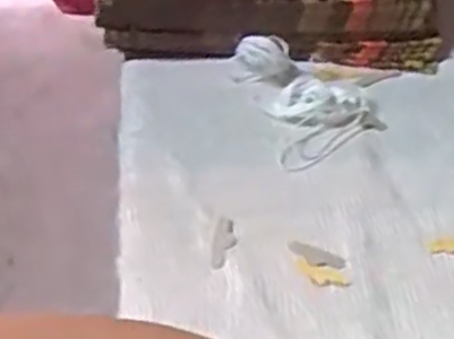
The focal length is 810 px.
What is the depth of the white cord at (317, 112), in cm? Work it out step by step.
Edges: (249, 35), (316, 164)
Actual size: about 8.3 cm
Size in the image = sqrt((316 - 249)^2 + (164 - 35)^2) = 145 px
Distance from the camera = focal length * actual size / size in the image = 810 * 8.3 / 145 = 46.4 cm
